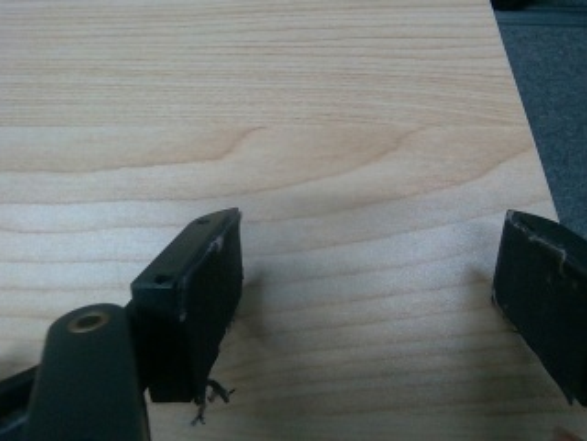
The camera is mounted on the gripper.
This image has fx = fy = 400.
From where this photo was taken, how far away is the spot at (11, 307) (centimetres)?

11.1 centimetres, roughly.

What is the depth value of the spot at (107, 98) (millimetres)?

147 millimetres or so.

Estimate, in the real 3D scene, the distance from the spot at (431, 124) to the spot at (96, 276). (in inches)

Straight line: 4.4 inches.

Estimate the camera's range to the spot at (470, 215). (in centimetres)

11.3 centimetres, roughly.

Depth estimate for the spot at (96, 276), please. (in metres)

I'd estimate 0.114 metres.

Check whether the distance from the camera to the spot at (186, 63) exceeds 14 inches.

Nope.

